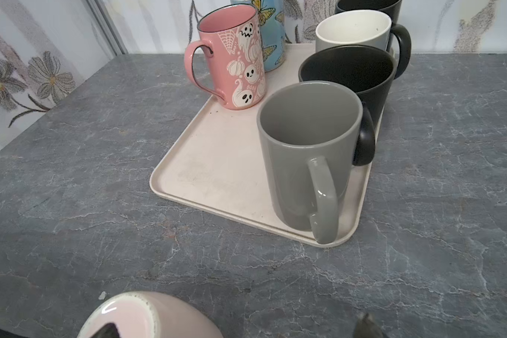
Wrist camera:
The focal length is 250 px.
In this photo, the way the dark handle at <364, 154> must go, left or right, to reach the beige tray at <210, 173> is left.
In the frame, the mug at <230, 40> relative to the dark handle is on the left.
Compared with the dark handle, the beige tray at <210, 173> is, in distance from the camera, farther.
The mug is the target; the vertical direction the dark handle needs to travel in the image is up.
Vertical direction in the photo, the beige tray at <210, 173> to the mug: up.
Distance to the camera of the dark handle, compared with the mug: closer.
